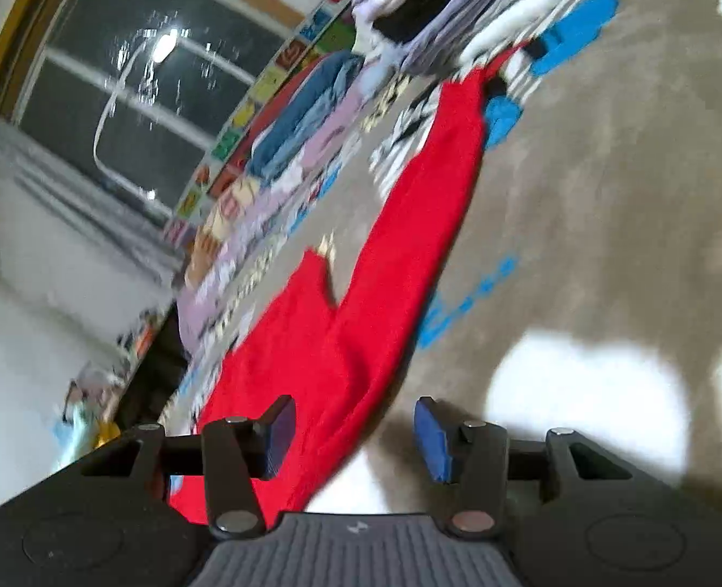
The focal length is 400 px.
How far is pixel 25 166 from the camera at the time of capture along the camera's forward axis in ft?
4.864

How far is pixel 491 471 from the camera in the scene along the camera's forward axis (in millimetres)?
71

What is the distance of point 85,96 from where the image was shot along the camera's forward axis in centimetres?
151.4

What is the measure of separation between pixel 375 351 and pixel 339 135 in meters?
1.092

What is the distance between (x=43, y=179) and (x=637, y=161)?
2311 mm

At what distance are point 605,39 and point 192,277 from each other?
1.657 meters

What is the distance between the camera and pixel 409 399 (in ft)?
0.565

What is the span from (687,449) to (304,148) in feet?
4.387

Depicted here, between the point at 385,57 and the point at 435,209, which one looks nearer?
the point at 435,209

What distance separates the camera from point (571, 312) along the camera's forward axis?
12.1 cm

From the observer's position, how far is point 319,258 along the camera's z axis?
0.431 m

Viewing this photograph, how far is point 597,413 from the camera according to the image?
0.095 metres

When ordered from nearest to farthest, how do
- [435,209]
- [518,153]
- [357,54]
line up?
[518,153] → [435,209] → [357,54]

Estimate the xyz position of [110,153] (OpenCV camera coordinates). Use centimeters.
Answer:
(-125.2, -72.2, 166.0)

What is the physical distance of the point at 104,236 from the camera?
1709 mm

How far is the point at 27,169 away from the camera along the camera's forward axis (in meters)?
1.493

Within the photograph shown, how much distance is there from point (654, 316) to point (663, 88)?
4.28 inches

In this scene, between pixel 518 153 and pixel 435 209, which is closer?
pixel 518 153

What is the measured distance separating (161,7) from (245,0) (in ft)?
1.384

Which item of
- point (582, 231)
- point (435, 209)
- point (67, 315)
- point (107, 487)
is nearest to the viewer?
point (107, 487)

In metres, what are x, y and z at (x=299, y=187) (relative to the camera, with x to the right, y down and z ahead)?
(-0.196, -0.342, 1.261)

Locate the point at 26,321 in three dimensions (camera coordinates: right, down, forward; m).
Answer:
(-2.046, 0.144, 1.831)

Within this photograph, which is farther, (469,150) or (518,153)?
(469,150)
